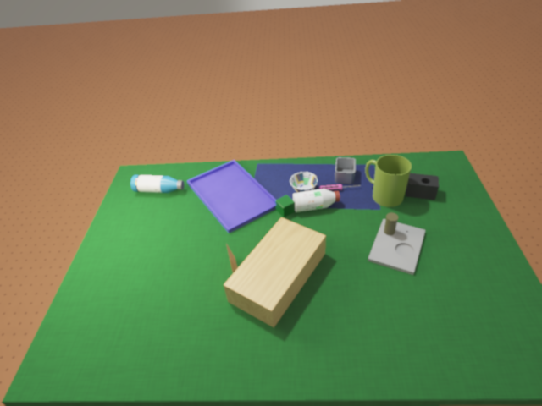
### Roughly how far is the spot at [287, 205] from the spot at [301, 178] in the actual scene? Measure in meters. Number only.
0.149

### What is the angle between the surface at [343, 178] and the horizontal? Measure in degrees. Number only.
90

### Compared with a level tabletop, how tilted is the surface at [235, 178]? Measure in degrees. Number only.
0

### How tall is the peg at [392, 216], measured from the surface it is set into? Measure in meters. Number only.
0.056

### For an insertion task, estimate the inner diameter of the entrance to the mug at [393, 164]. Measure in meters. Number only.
0.090

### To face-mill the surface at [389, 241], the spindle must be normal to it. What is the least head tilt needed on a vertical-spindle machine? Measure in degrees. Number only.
0

